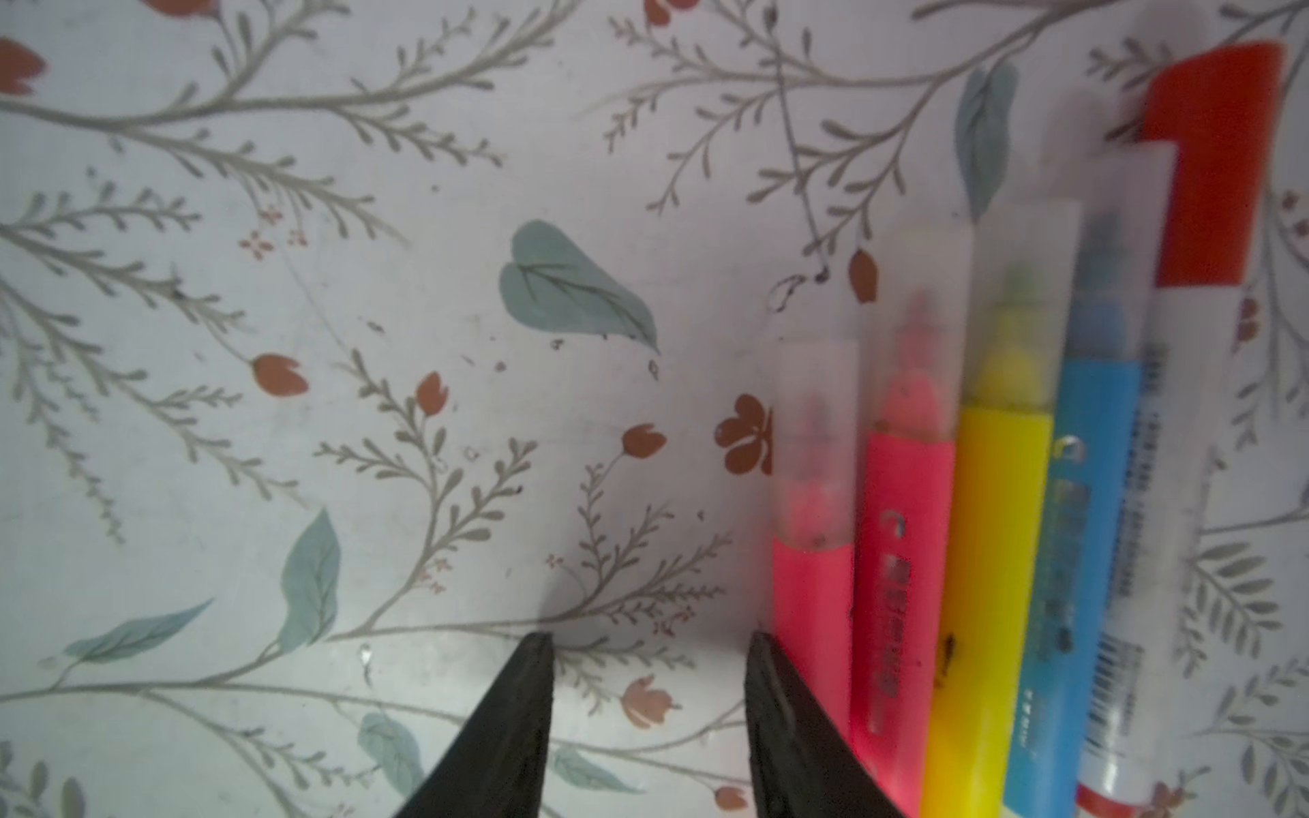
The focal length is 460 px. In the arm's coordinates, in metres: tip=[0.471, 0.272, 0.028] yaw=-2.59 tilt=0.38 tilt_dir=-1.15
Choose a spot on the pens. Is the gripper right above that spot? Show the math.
Pens: at (992, 496)
Where the gripper would land: (644, 643)
Gap right in the image ≈ 0.067 m
Gap up in the image ≈ 0.033 m
Image right, in the arm's axes = (cos(yaw), sin(yaw)) = (cos(-2.59), sin(-2.59)) = (-0.852, -0.524)
Image up, in the arm's axes = (-sin(yaw), cos(yaw)) = (0.524, -0.852)
Move = gap right × image right + gap up × image up = 0.067 × (-0.852, -0.524) + 0.033 × (0.524, -0.852) = (-0.040, -0.063) m
New position = tip + move = (0.471, 0.272) + (-0.040, -0.063) = (0.431, 0.209) m
Distance to move = √((-0.040)² + (-0.063)²) = 0.075 m
Lined up (within 0.02 m)? 0.075 ≥ 0.02, so no
